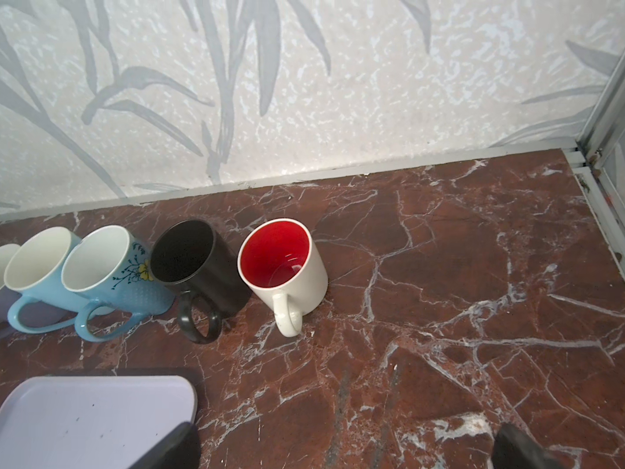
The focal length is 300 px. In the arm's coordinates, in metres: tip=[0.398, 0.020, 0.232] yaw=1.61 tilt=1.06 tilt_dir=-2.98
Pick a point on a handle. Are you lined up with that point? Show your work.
Handle: pixel (189, 298)
Spot straight below the gripper: (388, 460)
Error right in the image: about -0.192 m
Error up in the image: about 0.138 m
Image right, in the arm's axes = (cos(yaw), sin(yaw)) = (cos(1.61), sin(1.61)) = (-0.039, 0.999)
Image up, in the arm's axes = (-sin(yaw), cos(yaw)) = (-0.999, -0.039)
Move = error right * image right + error up * image up = -0.192 * (-0.039, 0.999) + 0.138 * (-0.999, -0.039) = (-0.130, -0.197) m
Goal = tip + move = (0.398, 0.020) + (-0.130, -0.197) = (0.268, -0.177) m
Length of the move = sqrt((-0.130)^2 + (-0.197)^2) = 0.236 m
Lined up (within 0.02 m)? 0.236 >= 0.02, so no
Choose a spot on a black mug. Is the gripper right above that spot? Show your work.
Black mug: pixel (225, 296)
Spot straight below the gripper: (388, 460)
Error right in the image: about -0.176 m
Error up in the image: about 0.157 m
Image right, in the arm's axes = (cos(yaw), sin(yaw)) = (cos(1.61), sin(1.61)) = (-0.039, 0.999)
Image up, in the arm's axes = (-sin(yaw), cos(yaw)) = (-0.999, -0.039)
Move = error right * image right + error up * image up = -0.176 * (-0.039, 0.999) + 0.157 * (-0.999, -0.039) = (-0.150, -0.182) m
Goal = tip + move = (0.398, 0.020) + (-0.150, -0.182) = (0.248, -0.162) m
Length of the move = sqrt((-0.150)^2 + (-0.182)^2) = 0.236 m
Lined up (within 0.02 m)? 0.236 >= 0.02, so no
